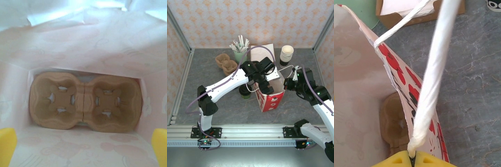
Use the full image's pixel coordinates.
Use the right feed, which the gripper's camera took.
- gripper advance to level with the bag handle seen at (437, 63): 0.6 centimetres
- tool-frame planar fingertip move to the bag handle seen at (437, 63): 1.0 centimetres to the right, 5.1 centimetres up
